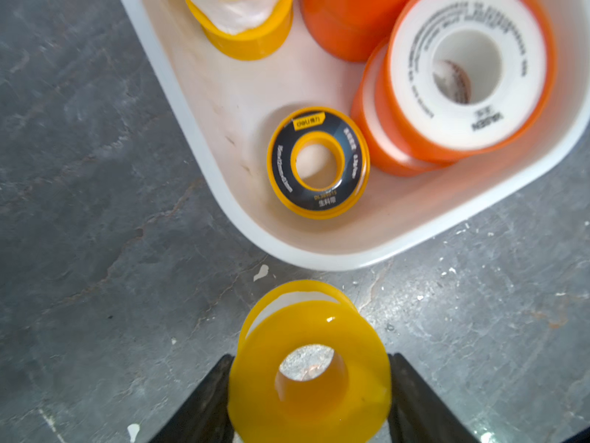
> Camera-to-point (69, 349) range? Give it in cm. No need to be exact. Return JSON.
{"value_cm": 15}
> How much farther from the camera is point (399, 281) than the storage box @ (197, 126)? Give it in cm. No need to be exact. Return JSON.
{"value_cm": 7}
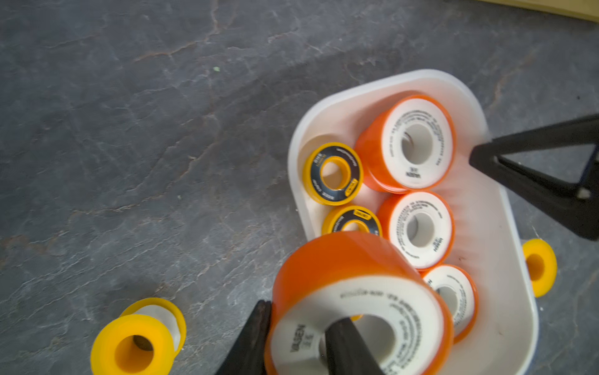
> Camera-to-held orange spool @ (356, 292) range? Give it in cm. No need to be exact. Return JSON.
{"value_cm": 7}
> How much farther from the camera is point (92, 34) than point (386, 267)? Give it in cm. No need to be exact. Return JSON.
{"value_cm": 11}
